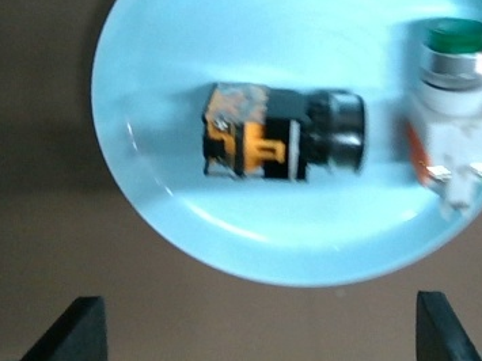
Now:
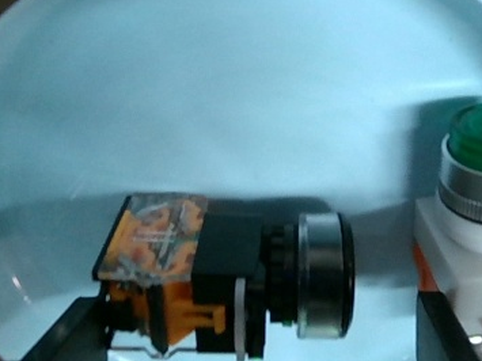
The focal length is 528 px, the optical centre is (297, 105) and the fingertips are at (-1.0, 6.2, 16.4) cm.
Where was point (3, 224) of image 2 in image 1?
[131, 103]
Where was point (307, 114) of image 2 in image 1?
[335, 29]
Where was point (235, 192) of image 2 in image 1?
[286, 83]
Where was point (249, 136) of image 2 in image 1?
[296, 44]
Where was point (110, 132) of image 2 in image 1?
[205, 41]
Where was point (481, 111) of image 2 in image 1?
[448, 20]
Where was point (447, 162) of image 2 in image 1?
[426, 55]
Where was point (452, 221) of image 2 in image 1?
[430, 95]
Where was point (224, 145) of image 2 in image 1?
[279, 51]
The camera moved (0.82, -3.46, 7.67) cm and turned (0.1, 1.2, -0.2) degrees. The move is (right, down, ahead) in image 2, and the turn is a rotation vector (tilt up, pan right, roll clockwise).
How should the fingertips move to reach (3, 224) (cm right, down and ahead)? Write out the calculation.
Same point in image 1: (131, 103)
Lens distortion: small
With the camera's turn undone = (131, 103) rotated by (-0.1, -1.2, 0.2) degrees = (119, 103)
Disparity in y = 103 − 224 = -121 px
Pixels from centre = 103 − 105 = -2 px
Depth = (focal length × move down − pixels from centre × move ahead) ÷ disparity = (528 × (-3.46) − (-2) × 7.67) ÷ (-121) = (-1826.88 − (-15.34)) ÷ (-121) = -1811.54 ÷ (-121) = 15.0 cm
Right of the camera = (x − centre x) × depth ÷ focal length = (3 − 297) × 15.0 ÷ 528 = -8.4 cm
Down from the camera = (y − centre y) × depth ÷ focal length = (224 − 105) × 15.0 ÷ 528 = 3.4 cm
Offset = (right, down, depth) − fingertips = (-8.4, 3.4, 15.0) − (-1.0, 6.2, 16.4) = (-7.4, -2.8, -1.4) cm
Between the fingers? no
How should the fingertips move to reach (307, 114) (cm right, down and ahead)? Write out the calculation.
Same point in image 1: (335, 29)
Lens distortion: small
With the camera's turn undone = (335, 29) rotated by (-0.1, -1.2, 0.2) degrees = (324, 30)
Disparity in y = 30 − 114 = -84 px
Pixels from centre = 30 − 105 = -75 px
Depth = (focal length × move down − pixels from centre × move ahead) ÷ disparity = (528 × (-3.46) − (-75) × 7.67) ÷ (-84) = (-1826.88 − (-575.25)) ÷ (-84) = -1251.63 ÷ (-84) = 14.9 cm
Right of the camera = (x − centre x) × depth ÷ focal length = (307 − 297) × 14.9 ÷ 528 = 0.3 cm
Down from the camera = (y − centre y) × depth ÷ focal length = (114 − 105) × 14.9 ÷ 528 = 0.3 cm
Offset = (right, down, depth) − fingertips = (0.3, 0.3, 14.9) − (-1.0, 6.2, 16.4) = (1.3, -5.9, -1.5) cm
Between the fingers? no
